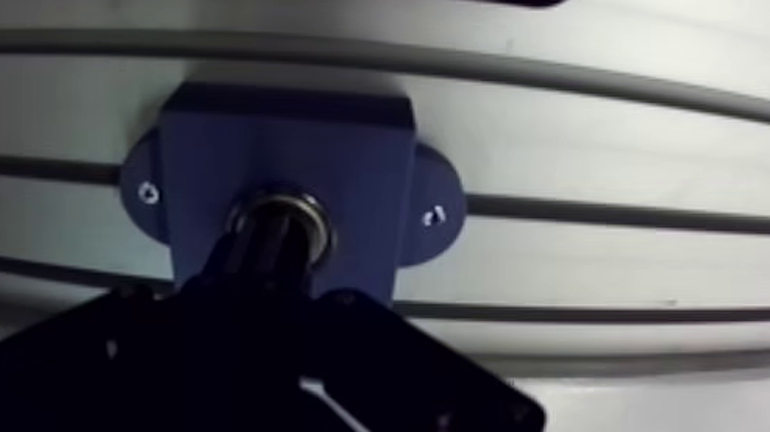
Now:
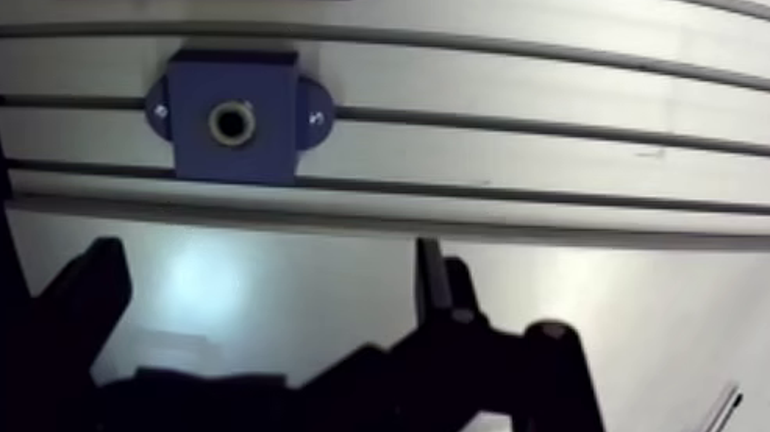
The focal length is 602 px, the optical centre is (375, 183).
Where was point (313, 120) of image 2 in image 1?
[427, 219]
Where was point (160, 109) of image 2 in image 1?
[145, 190]
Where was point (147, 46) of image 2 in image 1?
[127, 74]
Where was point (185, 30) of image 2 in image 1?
[192, 48]
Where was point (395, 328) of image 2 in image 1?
out of view
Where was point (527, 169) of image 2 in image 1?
[721, 281]
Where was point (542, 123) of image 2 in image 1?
[751, 216]
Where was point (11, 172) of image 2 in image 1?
out of view
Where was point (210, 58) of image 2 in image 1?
[245, 103]
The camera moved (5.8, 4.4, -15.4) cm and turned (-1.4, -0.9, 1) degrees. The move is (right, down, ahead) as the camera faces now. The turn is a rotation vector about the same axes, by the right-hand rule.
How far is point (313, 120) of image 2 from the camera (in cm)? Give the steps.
Match in image 1: (427, 219)
Lens distortion: small
Without the rotation = (427, 219) rotated by (1.4, 0.9, -1) degrees = (437, 203)
Parallax in x = 437 - 313 = 124 px
Pixels from centre = 437 - 375 = 62 px
Depth = (focal length * move right - pixels from centre * move ahead) / parallax = (602 * 5.8 - 62 * (-15.4)) / 124 = (3491.6 - (-954.8)) / 124 = 4446.4 / 124 = 35.9 cm
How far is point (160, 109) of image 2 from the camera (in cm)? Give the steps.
Match in image 1: (145, 190)
Lens distortion: too large to triangulate
Depth by eye: about 35.4 cm
